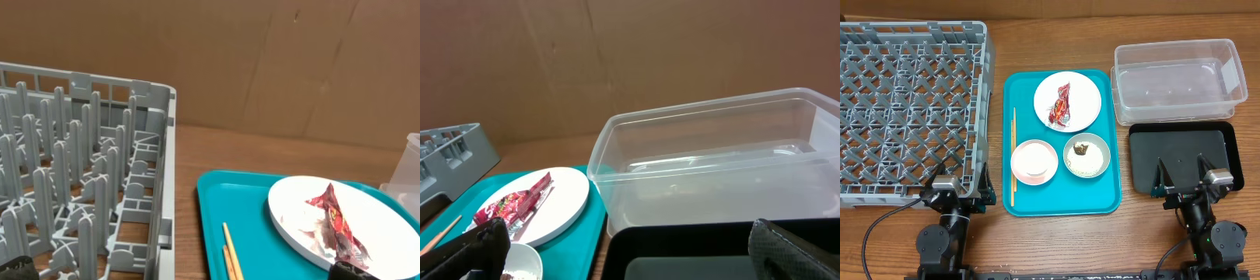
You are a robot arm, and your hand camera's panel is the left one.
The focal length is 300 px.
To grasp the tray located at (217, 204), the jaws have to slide right.
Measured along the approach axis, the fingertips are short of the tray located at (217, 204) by 26.6 cm.
